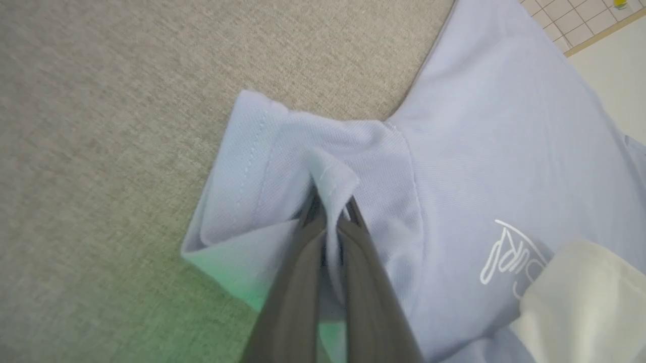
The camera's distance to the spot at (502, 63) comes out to 7 in.
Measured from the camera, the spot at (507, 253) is 6 in away.
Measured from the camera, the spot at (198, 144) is 4 in away.
